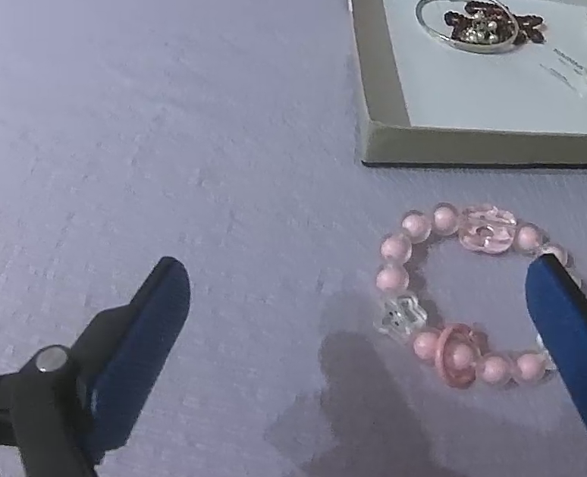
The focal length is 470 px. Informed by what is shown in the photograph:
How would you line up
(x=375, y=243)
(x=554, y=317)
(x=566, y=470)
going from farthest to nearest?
1. (x=375, y=243)
2. (x=566, y=470)
3. (x=554, y=317)

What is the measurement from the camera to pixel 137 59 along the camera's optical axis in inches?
9.93

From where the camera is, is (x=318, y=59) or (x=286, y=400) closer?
(x=286, y=400)

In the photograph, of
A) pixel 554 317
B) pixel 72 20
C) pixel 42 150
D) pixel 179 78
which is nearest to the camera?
pixel 554 317

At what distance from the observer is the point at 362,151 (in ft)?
0.667

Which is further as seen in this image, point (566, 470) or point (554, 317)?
point (566, 470)

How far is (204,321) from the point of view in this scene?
0.562ft

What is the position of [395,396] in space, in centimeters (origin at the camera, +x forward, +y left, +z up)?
(15.5, -3.4, -5.7)

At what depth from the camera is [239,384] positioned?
0.159 metres

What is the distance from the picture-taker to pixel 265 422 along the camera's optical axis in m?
0.151

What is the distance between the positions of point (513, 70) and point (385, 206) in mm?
138

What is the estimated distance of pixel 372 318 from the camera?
6.73 inches

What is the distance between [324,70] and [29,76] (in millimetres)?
185

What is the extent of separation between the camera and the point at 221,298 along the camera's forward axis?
0.176 meters

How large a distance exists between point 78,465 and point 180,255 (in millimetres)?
133

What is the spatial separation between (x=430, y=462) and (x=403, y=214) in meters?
0.103

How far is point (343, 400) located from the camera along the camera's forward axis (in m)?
0.155

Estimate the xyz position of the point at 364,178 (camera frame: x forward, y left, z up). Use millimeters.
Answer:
(206, -32, 27)

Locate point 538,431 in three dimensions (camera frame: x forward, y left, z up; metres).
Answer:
(0.144, -0.084, -0.076)

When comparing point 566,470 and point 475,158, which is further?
point 475,158

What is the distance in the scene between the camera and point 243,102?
0.232 meters

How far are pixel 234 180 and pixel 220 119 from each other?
0.132ft

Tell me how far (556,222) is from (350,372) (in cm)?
11.7
